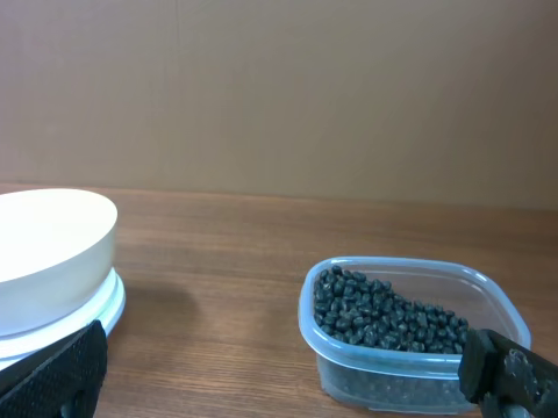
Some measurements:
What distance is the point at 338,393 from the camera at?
It's roughly 11.0 in from the lens.

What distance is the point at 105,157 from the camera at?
It's roughly 25.5 in from the lens.

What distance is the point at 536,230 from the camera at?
It's roughly 21.4 in from the lens.

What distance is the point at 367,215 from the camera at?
It's roughly 22.8 in from the lens.

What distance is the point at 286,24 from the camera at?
It's roughly 20.8 in from the lens.

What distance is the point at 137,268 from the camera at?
It's roughly 17.5 in from the lens.

